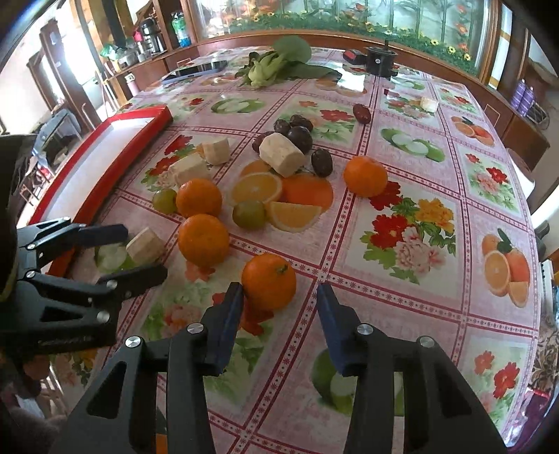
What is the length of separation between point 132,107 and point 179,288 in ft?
1.548

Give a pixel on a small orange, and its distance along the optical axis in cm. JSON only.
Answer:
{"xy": [269, 281], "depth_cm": 11.5}

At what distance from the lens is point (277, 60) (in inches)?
11.08

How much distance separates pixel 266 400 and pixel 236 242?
114 millimetres

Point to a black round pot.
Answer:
(378,59)

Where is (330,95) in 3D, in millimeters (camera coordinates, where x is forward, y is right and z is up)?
(264, 77, 203)

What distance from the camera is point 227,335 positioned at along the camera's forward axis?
0.258 ft

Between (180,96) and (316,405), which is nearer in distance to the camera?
(316,405)

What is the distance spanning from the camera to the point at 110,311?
7.9 cm

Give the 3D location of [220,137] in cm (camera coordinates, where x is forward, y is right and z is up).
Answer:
(19.1, -5.7, 9.3)

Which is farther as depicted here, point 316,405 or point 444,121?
point 444,121

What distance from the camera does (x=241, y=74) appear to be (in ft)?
0.981

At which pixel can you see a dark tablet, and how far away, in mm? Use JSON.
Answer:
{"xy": [196, 72], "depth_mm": 378}

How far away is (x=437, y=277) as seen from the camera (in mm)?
128

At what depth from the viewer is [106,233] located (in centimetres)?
14.8

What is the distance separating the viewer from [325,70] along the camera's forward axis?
294 mm

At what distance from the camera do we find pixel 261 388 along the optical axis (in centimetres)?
10.7

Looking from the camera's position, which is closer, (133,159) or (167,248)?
(167,248)

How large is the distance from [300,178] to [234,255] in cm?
8.8

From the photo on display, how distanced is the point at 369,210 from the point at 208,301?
0.142 m
